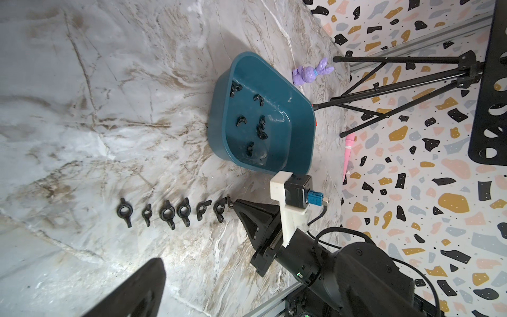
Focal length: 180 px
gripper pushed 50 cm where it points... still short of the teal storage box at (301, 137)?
no
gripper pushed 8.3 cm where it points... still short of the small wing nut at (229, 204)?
yes
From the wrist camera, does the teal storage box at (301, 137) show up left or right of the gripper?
right
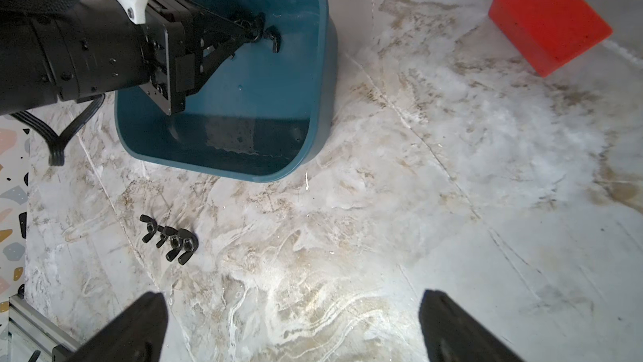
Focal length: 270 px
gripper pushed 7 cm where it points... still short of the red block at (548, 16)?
yes
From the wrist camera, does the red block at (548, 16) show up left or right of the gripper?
right
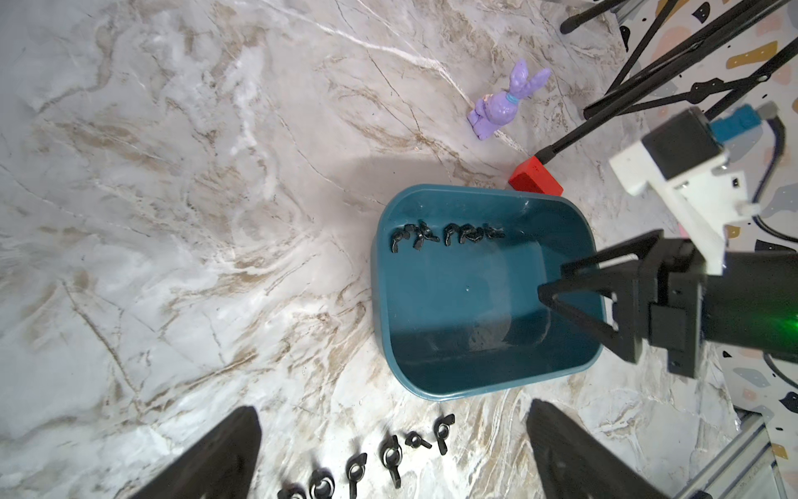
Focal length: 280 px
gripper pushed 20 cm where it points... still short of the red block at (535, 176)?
yes
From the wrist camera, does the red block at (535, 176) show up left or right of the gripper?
right
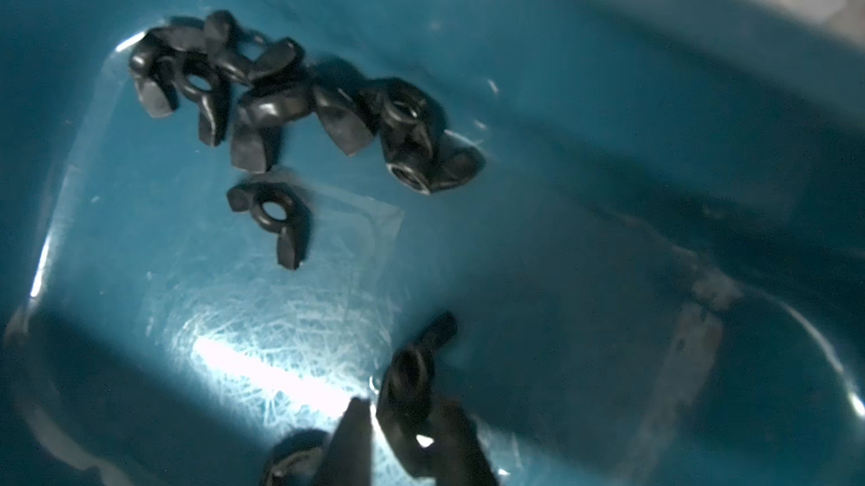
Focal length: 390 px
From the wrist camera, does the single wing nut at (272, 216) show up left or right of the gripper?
left
